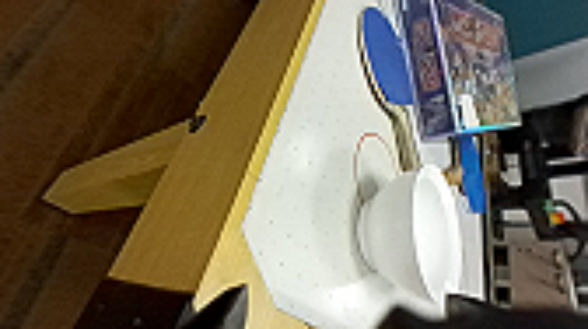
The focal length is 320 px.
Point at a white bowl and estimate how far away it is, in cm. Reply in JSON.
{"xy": [407, 232], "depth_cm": 30.8}
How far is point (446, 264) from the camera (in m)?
0.41
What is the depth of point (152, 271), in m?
0.23
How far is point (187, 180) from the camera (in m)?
0.28
